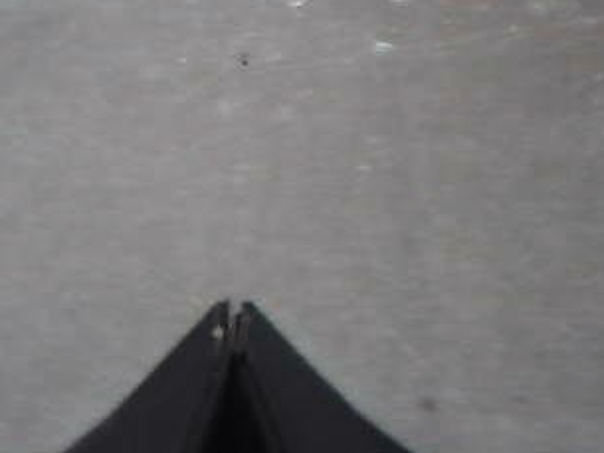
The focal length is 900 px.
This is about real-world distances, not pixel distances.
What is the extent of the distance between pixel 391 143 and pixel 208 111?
90mm

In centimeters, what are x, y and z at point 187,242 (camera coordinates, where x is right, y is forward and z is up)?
(-4.4, 34.7, -0.6)

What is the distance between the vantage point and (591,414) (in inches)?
11.00

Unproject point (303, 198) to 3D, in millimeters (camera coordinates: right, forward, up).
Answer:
(1, 369, 11)

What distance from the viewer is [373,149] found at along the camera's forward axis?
0.40m

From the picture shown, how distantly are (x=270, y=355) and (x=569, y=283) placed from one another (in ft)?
0.76

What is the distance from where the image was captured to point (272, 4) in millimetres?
532

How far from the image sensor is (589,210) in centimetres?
36.0

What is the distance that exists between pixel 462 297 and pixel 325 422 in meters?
0.23

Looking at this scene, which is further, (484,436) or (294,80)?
(294,80)

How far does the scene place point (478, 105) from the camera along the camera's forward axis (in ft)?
1.40

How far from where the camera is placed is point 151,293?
0.32 m

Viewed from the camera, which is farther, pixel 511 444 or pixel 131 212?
pixel 131 212

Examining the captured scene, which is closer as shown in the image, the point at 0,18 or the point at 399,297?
the point at 399,297

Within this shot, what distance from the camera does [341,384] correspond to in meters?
0.29

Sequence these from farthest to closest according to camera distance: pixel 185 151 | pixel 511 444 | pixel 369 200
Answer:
1. pixel 185 151
2. pixel 369 200
3. pixel 511 444

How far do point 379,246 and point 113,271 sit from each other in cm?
10.0

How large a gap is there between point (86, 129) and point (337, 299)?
0.17 m

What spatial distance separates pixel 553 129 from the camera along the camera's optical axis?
41.0 cm

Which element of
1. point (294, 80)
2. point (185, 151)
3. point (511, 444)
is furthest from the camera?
point (294, 80)

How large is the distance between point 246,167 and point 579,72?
0.18 m

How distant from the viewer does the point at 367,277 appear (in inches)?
12.93

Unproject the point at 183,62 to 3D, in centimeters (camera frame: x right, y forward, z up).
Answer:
(-6.3, 47.2, 8.8)
